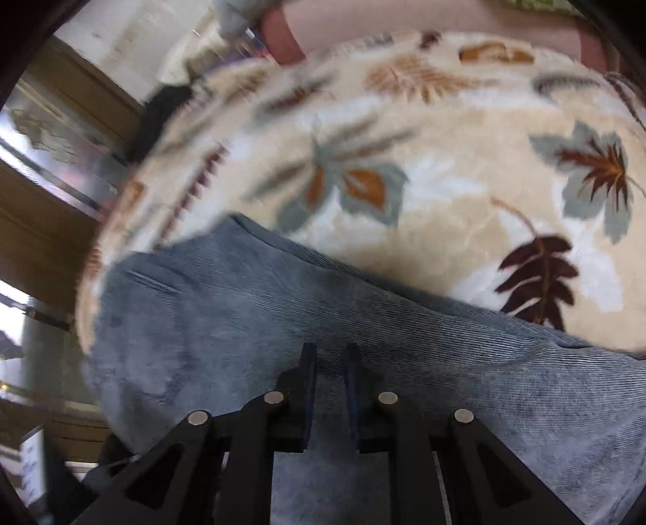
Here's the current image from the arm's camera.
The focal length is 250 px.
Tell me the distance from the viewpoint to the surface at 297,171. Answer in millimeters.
213 millimeters
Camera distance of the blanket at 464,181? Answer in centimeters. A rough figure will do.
15 centimeters
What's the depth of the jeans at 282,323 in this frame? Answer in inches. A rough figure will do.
6 inches
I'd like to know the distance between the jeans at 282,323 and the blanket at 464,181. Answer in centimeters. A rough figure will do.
16 centimeters
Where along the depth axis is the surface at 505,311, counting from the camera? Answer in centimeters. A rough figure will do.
11 centimeters
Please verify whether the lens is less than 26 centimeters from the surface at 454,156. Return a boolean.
True
